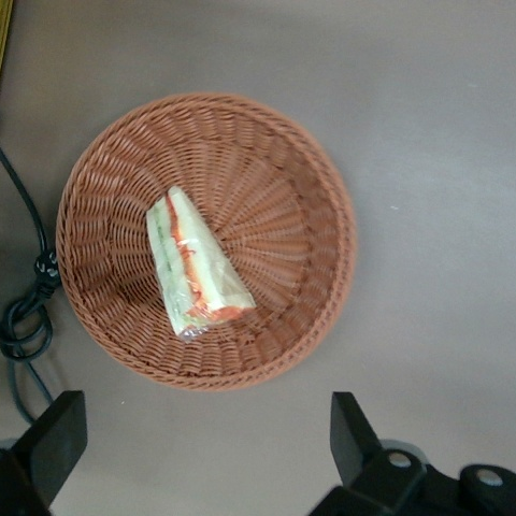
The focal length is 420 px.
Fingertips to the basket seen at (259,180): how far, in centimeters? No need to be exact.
30 centimetres.
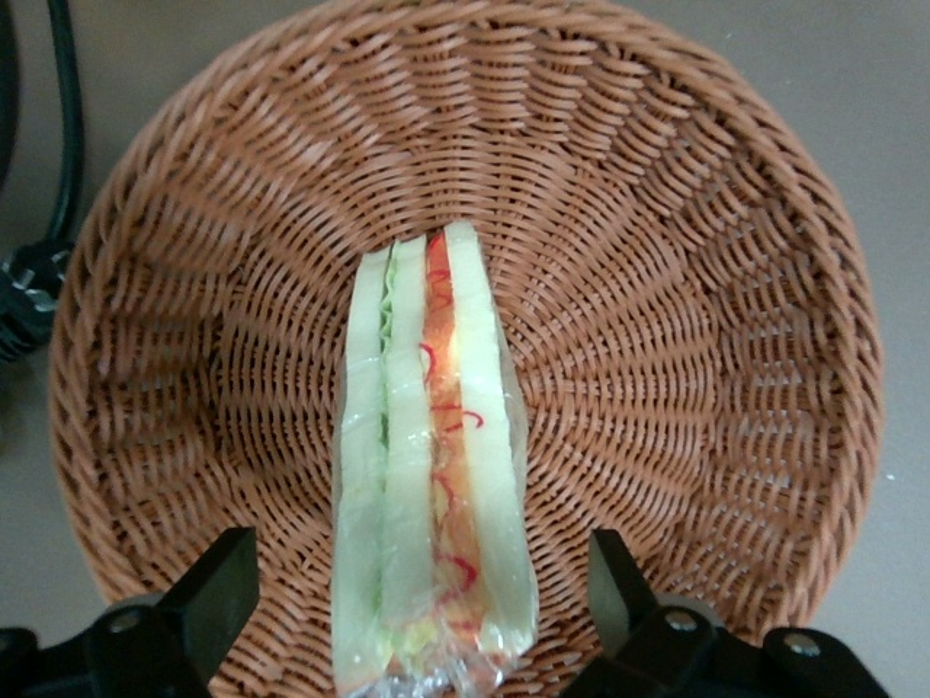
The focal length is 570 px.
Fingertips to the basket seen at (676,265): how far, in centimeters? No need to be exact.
15 centimetres.
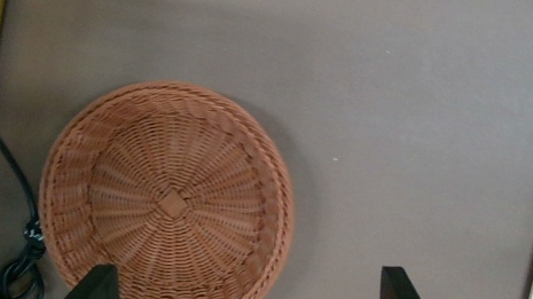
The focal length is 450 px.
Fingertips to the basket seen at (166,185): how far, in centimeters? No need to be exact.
40 centimetres.
